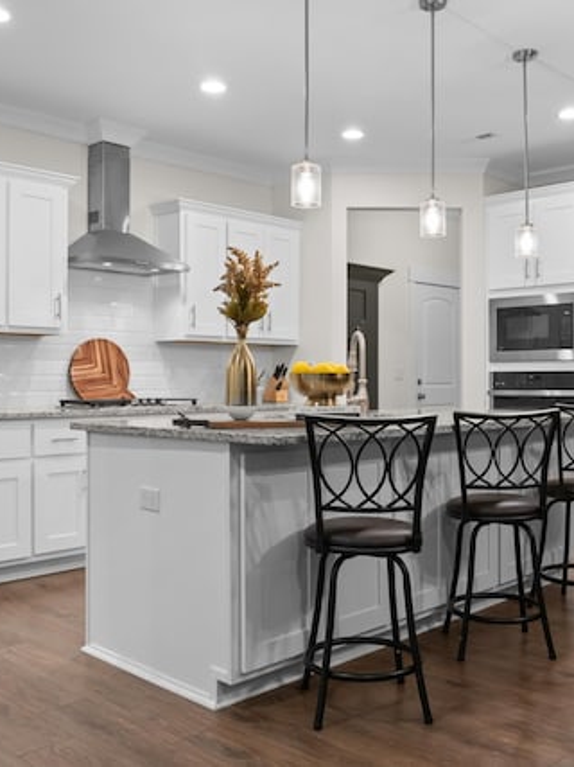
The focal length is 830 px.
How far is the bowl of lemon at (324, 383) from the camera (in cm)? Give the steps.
Edges: (289, 374), (351, 374)
Real size ≈ 24.9 cm
Size in pixels = 351 - 289 = 62 px
Depth = focal length · real size / size in pixels = 830 · 24.9 / 62 = 333.3 cm
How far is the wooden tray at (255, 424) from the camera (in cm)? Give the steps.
Edges: (208, 424), (304, 423)
Real size ≈ 34.2 cm
Size in pixels = √((304 - 208)² + (424 - 423)²) = 96 px
Depth = focal length · real size / size in pixels = 830 · 34.2 / 96 = 295.7 cm
